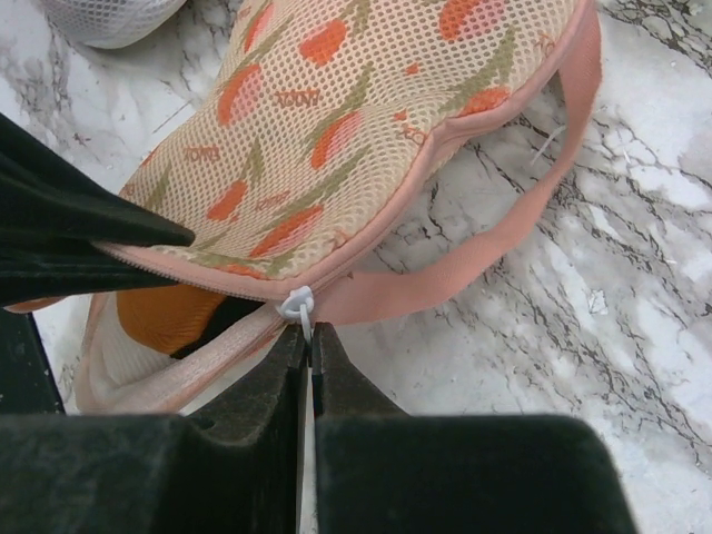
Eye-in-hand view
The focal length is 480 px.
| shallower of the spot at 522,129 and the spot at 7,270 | The spot at 7,270. |
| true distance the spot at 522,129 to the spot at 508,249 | 63 millimetres. |
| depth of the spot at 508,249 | 225 millimetres. |
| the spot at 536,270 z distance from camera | 227 millimetres. |
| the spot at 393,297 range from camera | 210 millimetres. |
